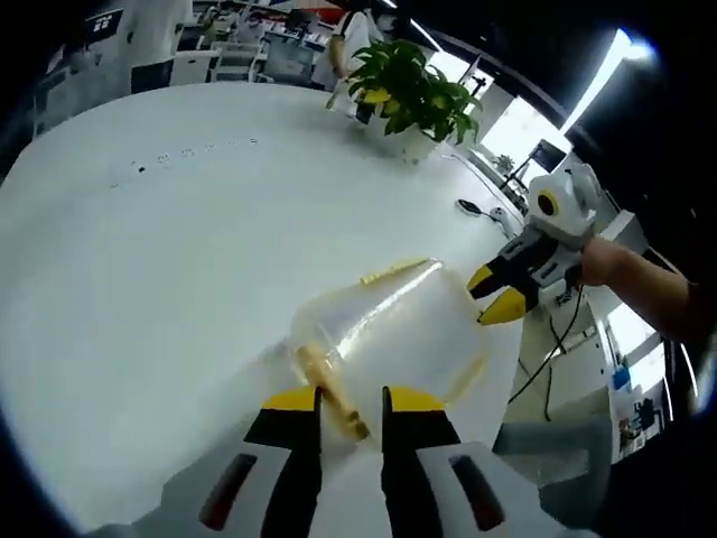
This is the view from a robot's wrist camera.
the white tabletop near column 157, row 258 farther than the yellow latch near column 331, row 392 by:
2.2 inches.
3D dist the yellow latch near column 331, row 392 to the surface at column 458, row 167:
47.4 inches.
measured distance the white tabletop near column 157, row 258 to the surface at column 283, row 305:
5.5 inches.
